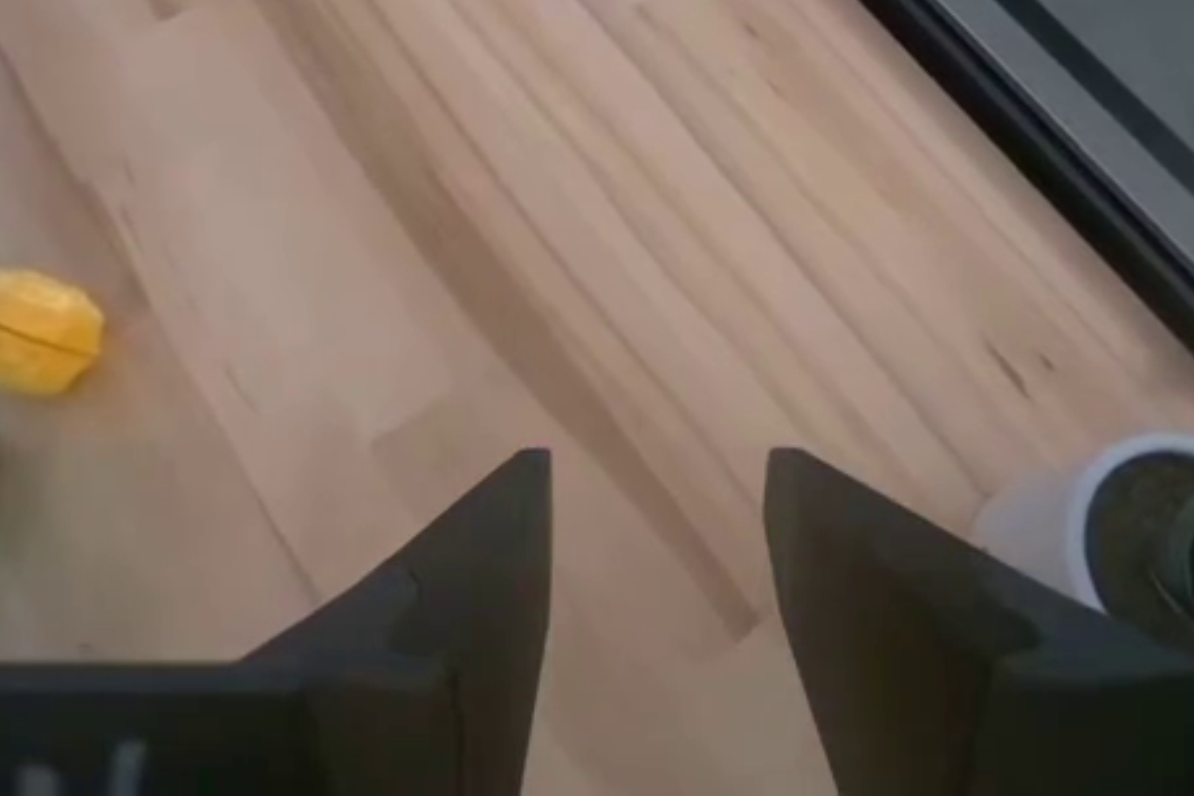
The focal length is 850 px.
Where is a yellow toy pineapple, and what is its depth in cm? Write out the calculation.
Location: (17, 323)
Opposite edges: (7, 271), (7, 388)
Size in the image = 388 - 271 = 117 px
Physical size ≈ 4.6 cm
Distance = focal length * physical size / size in the image = 850 * 4.6 / 117 = 33.4 cm
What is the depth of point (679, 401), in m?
0.38
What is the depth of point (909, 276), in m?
0.41
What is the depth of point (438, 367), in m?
0.37
